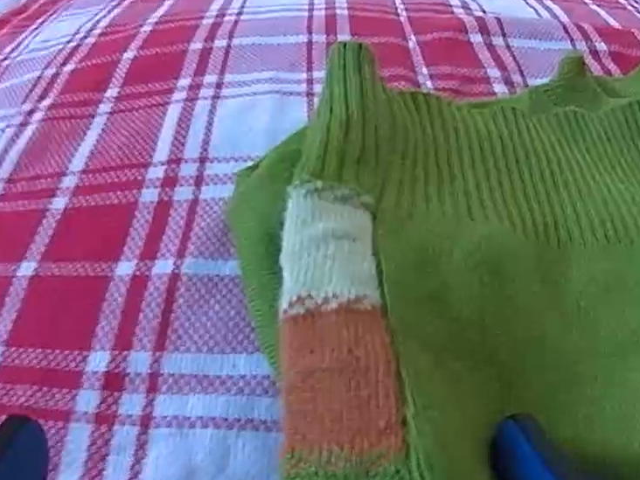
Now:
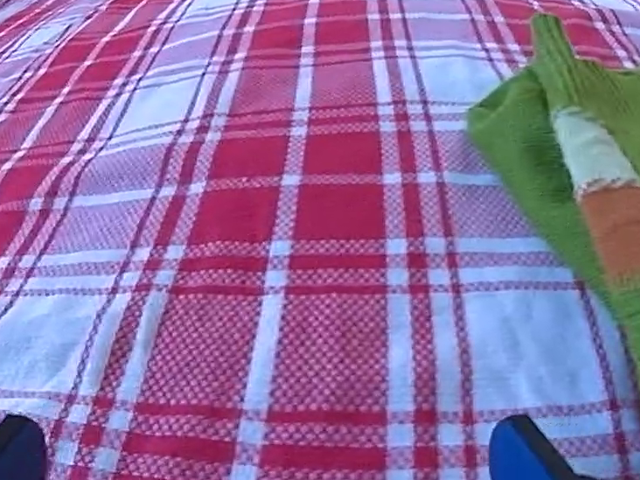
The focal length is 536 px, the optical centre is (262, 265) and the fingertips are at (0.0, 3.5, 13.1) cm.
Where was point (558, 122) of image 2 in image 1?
[290, 206]
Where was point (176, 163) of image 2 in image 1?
out of view
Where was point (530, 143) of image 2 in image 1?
[269, 229]
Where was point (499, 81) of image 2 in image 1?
[297, 129]
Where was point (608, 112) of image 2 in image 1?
[394, 180]
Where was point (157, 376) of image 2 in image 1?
out of view
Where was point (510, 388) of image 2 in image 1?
out of view
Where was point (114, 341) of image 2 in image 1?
out of view
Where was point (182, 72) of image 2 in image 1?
out of view
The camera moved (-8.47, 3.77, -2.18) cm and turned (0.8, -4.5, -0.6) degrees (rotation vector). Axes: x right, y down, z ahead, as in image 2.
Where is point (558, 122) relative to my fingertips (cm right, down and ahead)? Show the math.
Match in image 1: (290, 206)
Lens distortion: too large to triangulate
Estimated depth ≈ 16.6 cm
Right of the camera ≈ 10.6 cm
Down from the camera ≈ -5.1 cm
Offset = (right, down, depth) - fingertips = (10.6, -5.1, 16.6) - (0.0, 3.5, 13.1) = (10.6, -8.6, 3.5) cm
Is that point where the fingertips would close? no
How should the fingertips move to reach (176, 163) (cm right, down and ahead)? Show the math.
Match in image 1: out of view, so can't triangulate
Estimated depth ≈ 23.9 cm
Right of the camera ≈ -3.9 cm
Down from the camera ≈ -4.7 cm
Offset = (right, down, depth) - fingertips = (-3.9, -4.7, 23.9) - (0.0, 3.5, 13.1) = (-3.9, -8.2, 10.8) cm
Is that point where the fingertips would close? no
